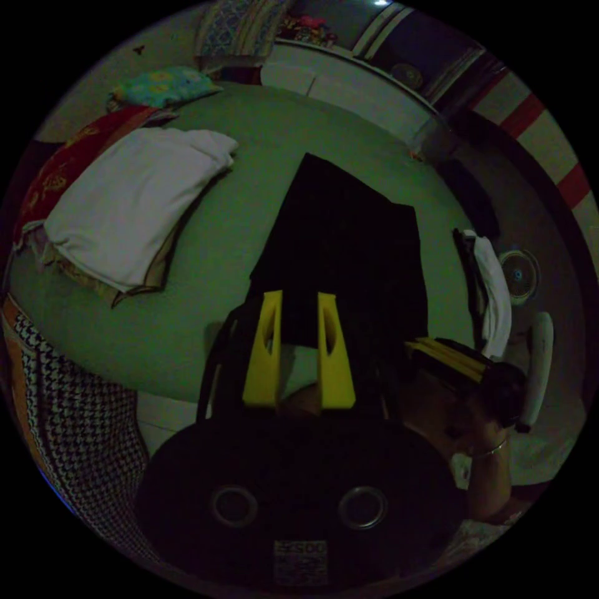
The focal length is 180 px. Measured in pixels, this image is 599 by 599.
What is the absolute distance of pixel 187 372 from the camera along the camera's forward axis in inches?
6.98

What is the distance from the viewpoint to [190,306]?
195mm

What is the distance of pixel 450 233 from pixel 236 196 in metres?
0.71

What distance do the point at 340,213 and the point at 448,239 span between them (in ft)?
1.50

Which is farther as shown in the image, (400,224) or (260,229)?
(400,224)

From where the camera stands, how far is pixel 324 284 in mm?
256

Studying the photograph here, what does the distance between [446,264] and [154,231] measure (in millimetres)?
647

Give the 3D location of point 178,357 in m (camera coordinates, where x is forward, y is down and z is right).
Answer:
(0.178, 0.065, -0.155)

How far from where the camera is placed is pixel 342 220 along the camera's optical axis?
29.7 centimetres

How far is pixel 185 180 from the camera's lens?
0.577ft

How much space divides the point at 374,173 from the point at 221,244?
1.546 feet

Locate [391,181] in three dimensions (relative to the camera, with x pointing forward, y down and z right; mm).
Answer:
(424, -380, 273)

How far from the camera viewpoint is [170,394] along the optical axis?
16.3 centimetres

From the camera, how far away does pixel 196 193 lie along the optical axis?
192 millimetres

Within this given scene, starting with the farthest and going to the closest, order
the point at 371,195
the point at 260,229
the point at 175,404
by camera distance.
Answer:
the point at 371,195, the point at 260,229, the point at 175,404

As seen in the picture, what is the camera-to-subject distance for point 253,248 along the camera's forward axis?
236mm

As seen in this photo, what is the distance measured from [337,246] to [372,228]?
106 mm

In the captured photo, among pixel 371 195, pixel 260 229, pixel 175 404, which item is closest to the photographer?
pixel 175 404

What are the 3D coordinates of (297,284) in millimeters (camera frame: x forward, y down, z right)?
(244, -28, -8)

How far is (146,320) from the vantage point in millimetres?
171

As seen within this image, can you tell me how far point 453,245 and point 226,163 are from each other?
70.7 cm

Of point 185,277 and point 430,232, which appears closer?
point 185,277

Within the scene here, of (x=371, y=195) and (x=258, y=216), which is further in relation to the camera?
(x=371, y=195)
